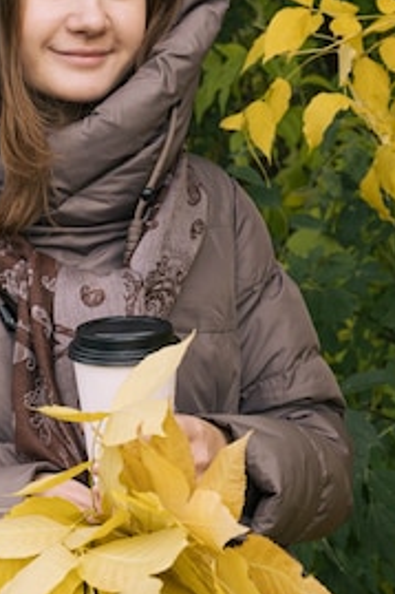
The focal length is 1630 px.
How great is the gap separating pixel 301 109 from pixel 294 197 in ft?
0.58

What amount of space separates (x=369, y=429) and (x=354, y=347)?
0.33m

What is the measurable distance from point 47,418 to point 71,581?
0.45 metres

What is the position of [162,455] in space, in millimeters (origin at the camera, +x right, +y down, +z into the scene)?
(-30, 134, 1377)

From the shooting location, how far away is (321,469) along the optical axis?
1890 millimetres

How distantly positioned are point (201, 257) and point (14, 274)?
28cm

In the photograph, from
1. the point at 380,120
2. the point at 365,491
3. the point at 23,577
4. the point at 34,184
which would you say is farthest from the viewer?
the point at 365,491

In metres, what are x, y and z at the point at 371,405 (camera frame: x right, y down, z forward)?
(0.33, 0.20, 3.09)

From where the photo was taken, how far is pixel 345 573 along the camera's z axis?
286 cm

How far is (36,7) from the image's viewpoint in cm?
186

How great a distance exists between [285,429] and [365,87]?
0.59m

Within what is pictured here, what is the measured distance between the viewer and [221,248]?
6.58 feet

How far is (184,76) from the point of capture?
1906 mm

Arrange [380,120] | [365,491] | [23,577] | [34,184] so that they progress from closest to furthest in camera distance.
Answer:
[23,577] < [34,184] < [380,120] < [365,491]

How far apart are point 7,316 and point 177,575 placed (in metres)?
0.48

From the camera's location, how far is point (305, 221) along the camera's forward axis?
3044mm

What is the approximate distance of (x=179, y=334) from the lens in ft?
6.24

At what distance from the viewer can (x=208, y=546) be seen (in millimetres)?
1353

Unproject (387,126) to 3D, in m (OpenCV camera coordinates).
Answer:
(0.27, -0.24, 2.29)

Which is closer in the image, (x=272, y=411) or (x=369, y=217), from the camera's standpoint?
(x=272, y=411)

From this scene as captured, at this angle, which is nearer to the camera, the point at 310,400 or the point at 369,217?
the point at 310,400

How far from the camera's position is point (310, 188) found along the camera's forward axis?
3367mm
